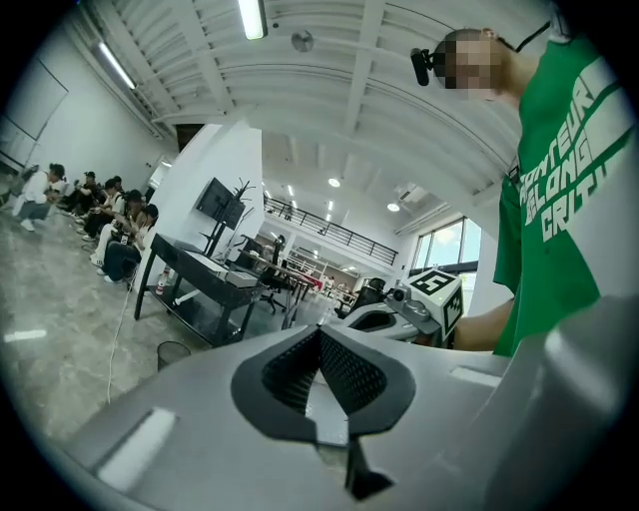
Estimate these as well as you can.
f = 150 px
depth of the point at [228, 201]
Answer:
284 centimeters
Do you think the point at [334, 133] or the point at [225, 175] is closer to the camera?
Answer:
the point at [334, 133]
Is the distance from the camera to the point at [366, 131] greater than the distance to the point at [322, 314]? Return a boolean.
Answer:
false
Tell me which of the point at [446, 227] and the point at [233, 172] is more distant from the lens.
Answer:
the point at [446, 227]
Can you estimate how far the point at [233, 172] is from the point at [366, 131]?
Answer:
274 centimeters
